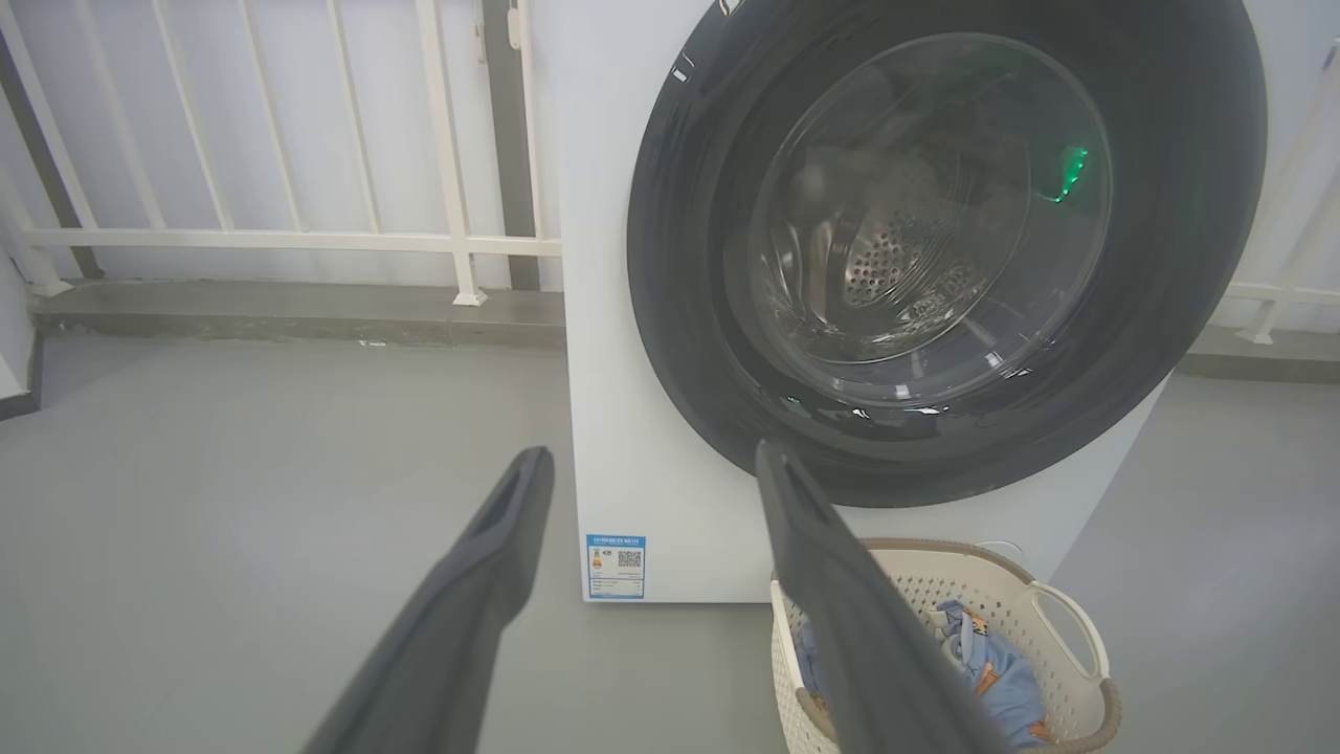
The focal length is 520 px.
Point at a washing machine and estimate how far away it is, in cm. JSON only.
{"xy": [909, 195], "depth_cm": 42.8}
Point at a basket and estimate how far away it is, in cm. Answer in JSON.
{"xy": [937, 572], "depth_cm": 56.1}
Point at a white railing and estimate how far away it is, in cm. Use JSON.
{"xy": [225, 237], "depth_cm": 108.4}
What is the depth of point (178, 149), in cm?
100.6
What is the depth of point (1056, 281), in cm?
43.3
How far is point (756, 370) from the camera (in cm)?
44.4
